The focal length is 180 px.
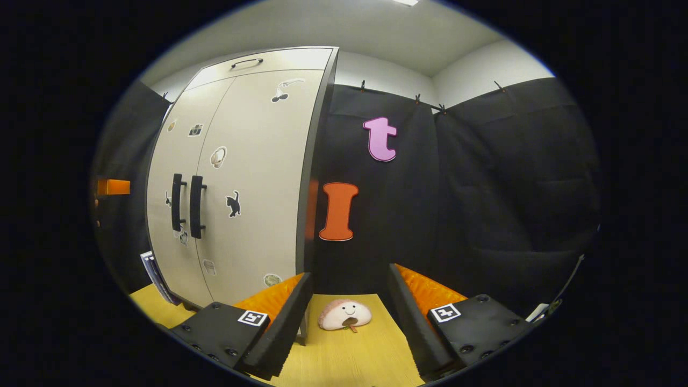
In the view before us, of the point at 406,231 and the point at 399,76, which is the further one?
the point at 399,76

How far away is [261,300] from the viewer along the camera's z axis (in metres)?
0.084

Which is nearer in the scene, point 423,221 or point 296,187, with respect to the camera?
point 296,187

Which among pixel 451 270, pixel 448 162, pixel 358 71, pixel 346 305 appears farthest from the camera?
pixel 358 71

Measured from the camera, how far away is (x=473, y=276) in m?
0.609

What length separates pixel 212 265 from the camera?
295 mm

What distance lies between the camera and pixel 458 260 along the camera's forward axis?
718mm

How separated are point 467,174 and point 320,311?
108.2 cm

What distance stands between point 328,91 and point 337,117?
497 millimetres

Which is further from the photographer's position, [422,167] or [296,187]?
[422,167]

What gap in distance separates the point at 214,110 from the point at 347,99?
2.565ft

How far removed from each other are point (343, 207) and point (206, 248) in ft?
1.973

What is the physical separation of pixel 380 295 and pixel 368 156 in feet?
2.955

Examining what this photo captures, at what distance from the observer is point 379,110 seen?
88.1 centimetres

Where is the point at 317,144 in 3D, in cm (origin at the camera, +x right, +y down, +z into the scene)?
(-5.9, -13.5, 36.2)

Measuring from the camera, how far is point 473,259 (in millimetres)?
639

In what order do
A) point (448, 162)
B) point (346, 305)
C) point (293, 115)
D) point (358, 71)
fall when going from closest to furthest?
1. point (293, 115)
2. point (346, 305)
3. point (448, 162)
4. point (358, 71)

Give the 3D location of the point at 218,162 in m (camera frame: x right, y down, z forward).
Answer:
(-0.277, -0.089, 0.297)

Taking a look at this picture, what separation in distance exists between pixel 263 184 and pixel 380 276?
0.825m

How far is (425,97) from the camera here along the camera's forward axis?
100.8 centimetres

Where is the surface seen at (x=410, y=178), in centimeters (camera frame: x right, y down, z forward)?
(36.6, -12.1, 88.0)

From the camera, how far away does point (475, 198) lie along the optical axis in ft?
2.265

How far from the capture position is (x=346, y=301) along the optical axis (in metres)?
0.574
